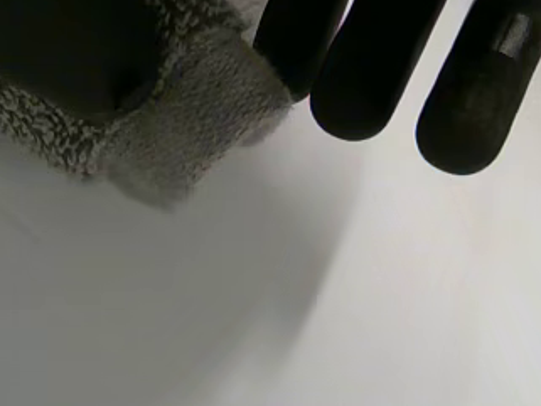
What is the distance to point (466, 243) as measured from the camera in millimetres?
254

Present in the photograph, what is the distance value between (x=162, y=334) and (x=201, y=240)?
31 mm

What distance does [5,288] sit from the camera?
0.449ft

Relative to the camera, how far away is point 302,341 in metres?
0.178

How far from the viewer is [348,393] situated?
17.8cm

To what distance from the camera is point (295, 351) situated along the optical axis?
175 mm

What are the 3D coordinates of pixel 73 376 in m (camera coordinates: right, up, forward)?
(-0.040, -0.035, 0.136)

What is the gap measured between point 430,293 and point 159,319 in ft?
0.340

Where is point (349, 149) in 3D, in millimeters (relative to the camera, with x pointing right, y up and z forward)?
(29, 20, 243)

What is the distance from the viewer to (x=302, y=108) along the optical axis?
0.784 feet

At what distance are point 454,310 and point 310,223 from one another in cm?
6.0

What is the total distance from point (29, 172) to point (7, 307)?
0.035 metres

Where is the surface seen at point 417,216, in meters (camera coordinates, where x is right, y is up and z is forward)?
(0.053, -0.005, 0.245)

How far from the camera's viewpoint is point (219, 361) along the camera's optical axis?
0.522 feet

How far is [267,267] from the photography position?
18.5cm

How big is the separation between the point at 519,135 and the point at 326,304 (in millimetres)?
207

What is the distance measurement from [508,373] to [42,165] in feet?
0.533

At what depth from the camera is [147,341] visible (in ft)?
0.492
